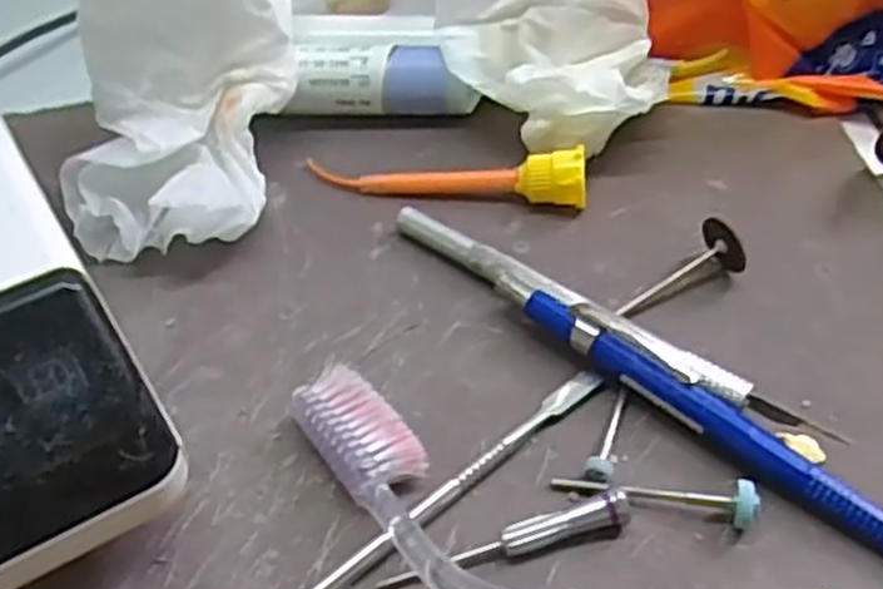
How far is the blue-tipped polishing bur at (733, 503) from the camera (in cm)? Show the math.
Edges: (550, 487), (757, 490)
Actual span ≈ 4.8 cm
Span in the image = sqrt((757 - 550)^2 + (490 - 487)^2) = 207 px
Focal length ≈ 910 px
Depth = focal length * actual span / span in the image = 910 * 4.8 / 207 = 21.1 cm
